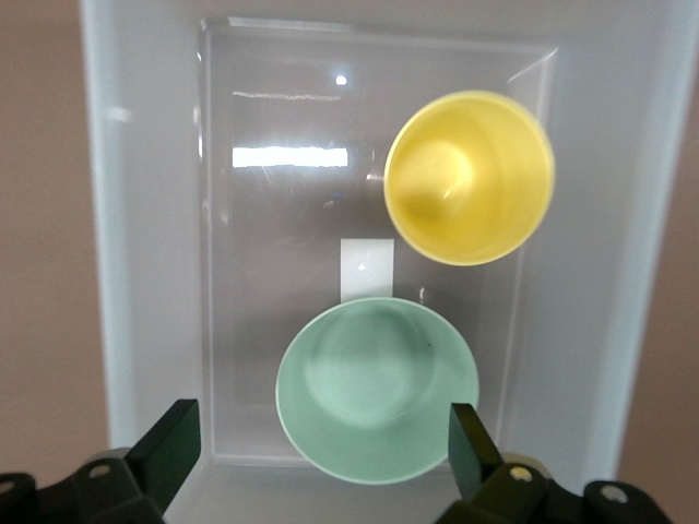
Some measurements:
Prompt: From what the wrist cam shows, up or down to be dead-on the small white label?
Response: up

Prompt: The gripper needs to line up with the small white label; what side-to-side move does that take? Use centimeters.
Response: right 1.9

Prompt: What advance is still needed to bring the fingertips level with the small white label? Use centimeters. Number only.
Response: 12.7

